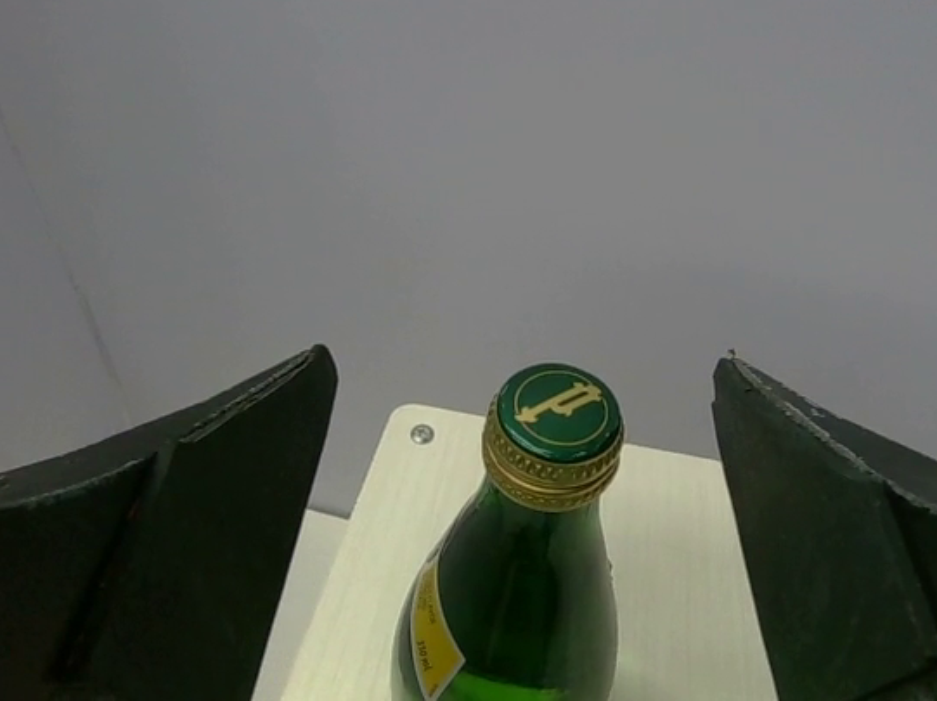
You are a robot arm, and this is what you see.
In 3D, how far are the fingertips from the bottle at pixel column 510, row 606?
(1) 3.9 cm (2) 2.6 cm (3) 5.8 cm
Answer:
3
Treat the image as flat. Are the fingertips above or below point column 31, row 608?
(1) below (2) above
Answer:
2
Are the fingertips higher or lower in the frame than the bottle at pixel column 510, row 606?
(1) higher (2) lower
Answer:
1
